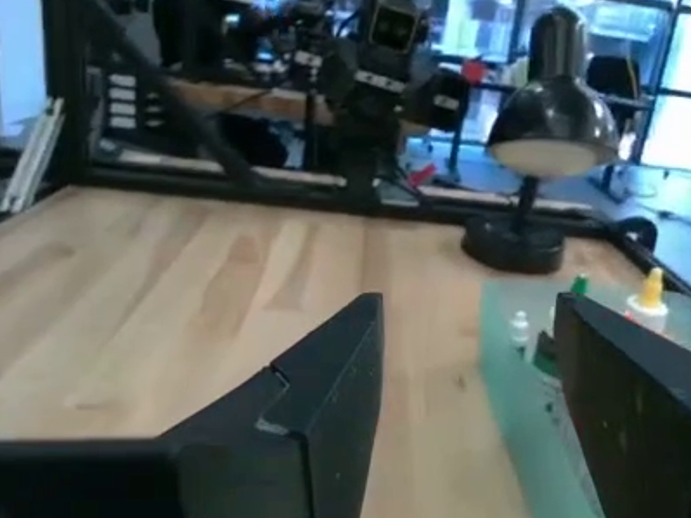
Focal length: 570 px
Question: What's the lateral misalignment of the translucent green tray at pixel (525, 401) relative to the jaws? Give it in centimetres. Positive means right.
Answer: 4.7

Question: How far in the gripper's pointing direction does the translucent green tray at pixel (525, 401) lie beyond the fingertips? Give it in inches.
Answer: 7.5

